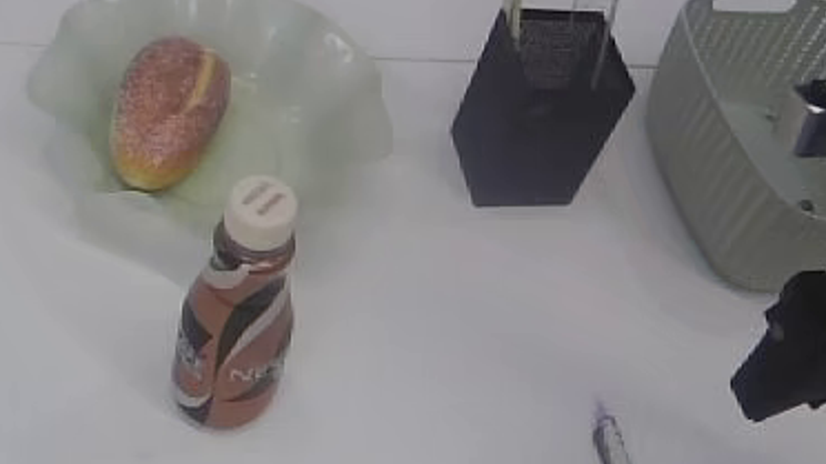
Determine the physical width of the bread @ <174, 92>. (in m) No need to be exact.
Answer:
approximately 0.06 metres
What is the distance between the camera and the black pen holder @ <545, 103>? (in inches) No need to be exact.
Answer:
approximately 26 inches
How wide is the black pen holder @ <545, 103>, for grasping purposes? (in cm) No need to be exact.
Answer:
approximately 9 centimetres
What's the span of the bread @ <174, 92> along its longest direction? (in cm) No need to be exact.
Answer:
approximately 10 centimetres
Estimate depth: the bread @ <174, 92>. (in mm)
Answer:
approximately 649 millimetres
